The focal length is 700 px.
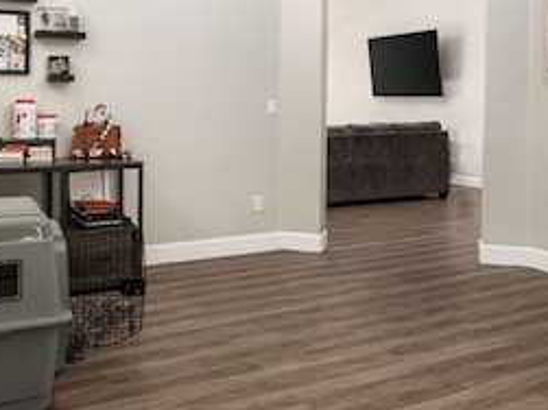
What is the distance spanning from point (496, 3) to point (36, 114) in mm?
3158

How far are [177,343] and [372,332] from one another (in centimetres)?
95

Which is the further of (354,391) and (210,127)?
(210,127)

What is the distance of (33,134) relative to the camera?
4253 mm

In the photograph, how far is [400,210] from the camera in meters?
7.50

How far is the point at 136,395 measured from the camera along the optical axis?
2855mm

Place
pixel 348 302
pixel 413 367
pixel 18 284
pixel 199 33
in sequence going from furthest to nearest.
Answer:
pixel 199 33, pixel 348 302, pixel 413 367, pixel 18 284

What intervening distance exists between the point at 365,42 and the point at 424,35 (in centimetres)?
172

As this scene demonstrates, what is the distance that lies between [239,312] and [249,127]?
171cm

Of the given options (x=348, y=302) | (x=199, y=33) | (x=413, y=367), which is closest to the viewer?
(x=413, y=367)

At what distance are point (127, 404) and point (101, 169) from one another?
1772 millimetres

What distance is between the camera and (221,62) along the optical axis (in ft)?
16.3

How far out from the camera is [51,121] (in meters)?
4.30

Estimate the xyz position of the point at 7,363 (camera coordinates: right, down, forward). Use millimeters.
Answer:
(-920, 533, 2539)

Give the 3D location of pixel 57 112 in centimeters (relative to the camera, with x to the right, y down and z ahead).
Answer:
(-136, -60, 442)

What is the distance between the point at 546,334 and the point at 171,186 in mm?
2548

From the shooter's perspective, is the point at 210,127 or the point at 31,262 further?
the point at 210,127

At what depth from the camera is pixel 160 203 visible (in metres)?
4.86

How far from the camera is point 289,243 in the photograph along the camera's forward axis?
5.34 meters

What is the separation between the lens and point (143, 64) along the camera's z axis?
4667 mm

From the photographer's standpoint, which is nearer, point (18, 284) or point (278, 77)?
point (18, 284)

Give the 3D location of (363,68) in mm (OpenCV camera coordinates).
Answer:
(1464, -2250, 11318)

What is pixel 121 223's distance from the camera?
13.4ft
